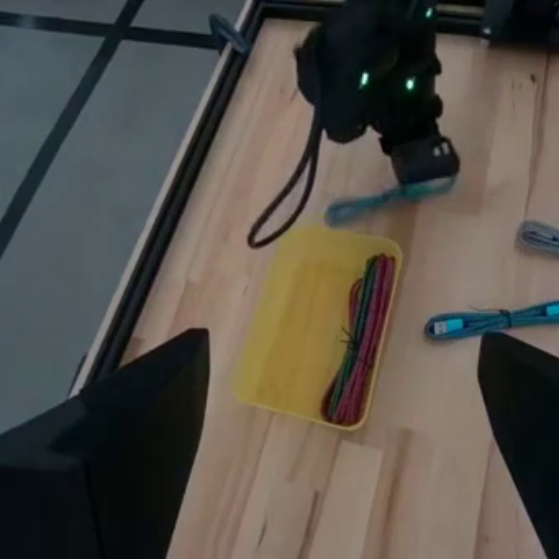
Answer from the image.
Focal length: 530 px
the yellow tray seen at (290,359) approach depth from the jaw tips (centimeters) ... 39.0
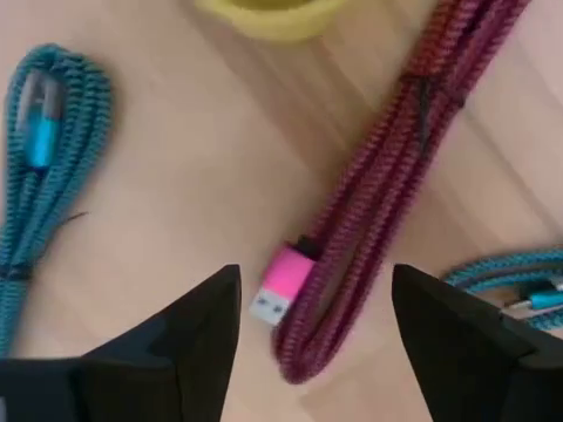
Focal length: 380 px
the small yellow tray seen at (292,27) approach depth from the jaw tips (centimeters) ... 2.8
